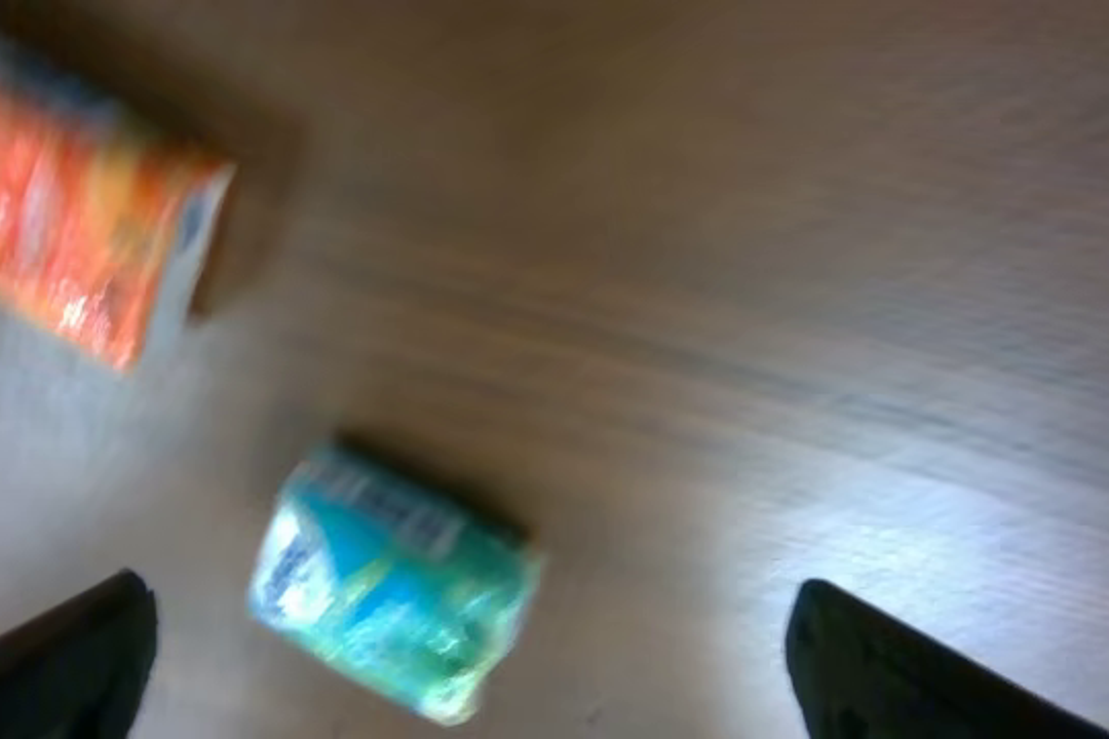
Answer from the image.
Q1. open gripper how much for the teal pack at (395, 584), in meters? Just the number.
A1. 0.074

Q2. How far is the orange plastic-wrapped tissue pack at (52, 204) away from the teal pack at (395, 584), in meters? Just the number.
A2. 0.126

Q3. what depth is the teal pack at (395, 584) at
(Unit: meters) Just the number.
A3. 0.177

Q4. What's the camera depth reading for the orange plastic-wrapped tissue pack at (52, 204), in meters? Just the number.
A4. 0.156

